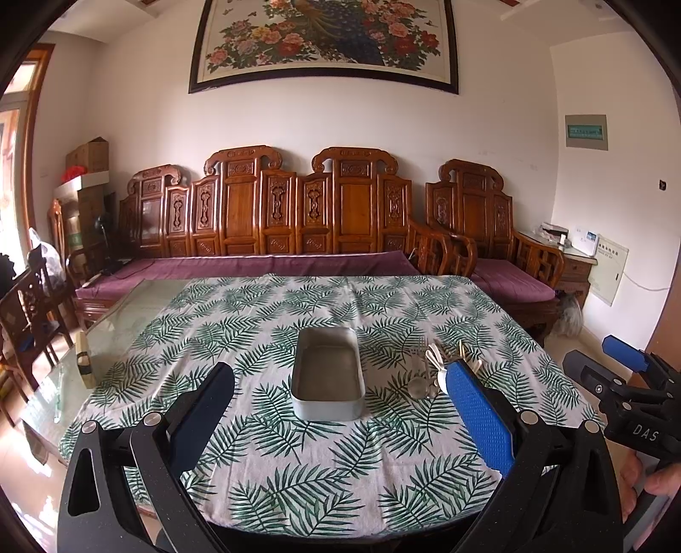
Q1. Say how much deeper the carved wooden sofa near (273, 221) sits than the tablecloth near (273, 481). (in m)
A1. 1.21 metres

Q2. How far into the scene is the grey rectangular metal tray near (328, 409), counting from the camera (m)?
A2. 0.38 metres

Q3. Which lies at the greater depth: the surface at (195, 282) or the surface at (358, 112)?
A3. The surface at (358, 112)

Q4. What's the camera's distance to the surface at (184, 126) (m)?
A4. 1.28 metres

